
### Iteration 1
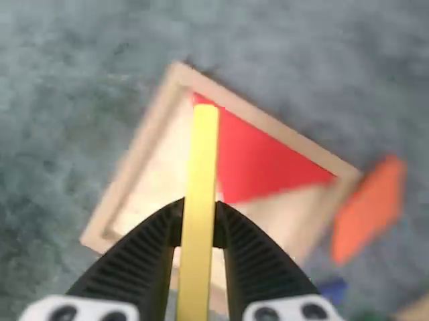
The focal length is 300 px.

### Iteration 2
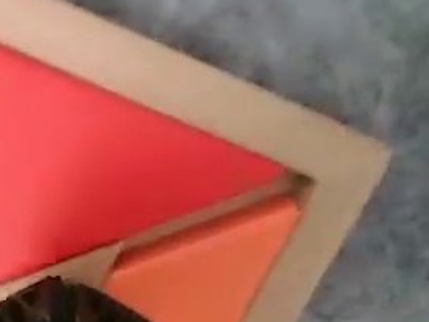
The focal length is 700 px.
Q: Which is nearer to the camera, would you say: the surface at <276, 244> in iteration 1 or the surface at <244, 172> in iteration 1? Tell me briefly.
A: Looks like the surface at <276, 244> in iteration 1.
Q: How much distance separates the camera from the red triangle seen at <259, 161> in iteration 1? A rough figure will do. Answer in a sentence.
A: The depth is 173 millimetres.
